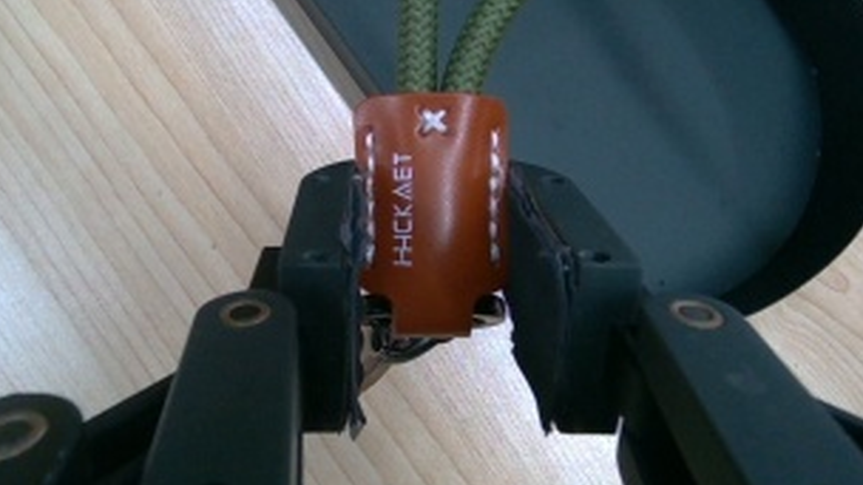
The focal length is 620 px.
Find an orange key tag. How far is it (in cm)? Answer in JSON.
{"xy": [432, 151], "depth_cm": 9.2}
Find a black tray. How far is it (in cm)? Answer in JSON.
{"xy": [691, 77], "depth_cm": 22.9}
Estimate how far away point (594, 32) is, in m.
0.229
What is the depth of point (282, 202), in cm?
21.7
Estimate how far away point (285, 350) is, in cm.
6.4
